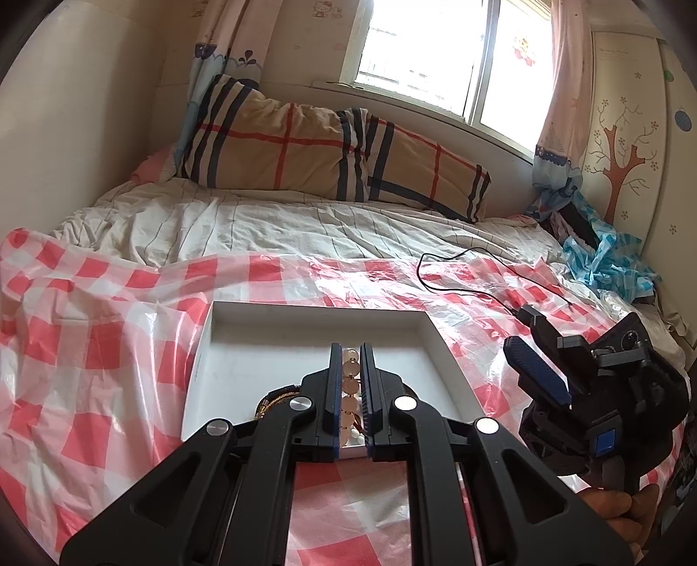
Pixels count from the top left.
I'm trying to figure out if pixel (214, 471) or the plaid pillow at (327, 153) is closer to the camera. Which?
pixel (214, 471)
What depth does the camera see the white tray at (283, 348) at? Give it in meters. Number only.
0.306
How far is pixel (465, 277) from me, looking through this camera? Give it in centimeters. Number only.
59.5
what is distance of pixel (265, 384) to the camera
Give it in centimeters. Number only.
26.0
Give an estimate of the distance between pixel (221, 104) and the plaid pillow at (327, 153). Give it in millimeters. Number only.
401
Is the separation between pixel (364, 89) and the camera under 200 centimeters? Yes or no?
Yes.
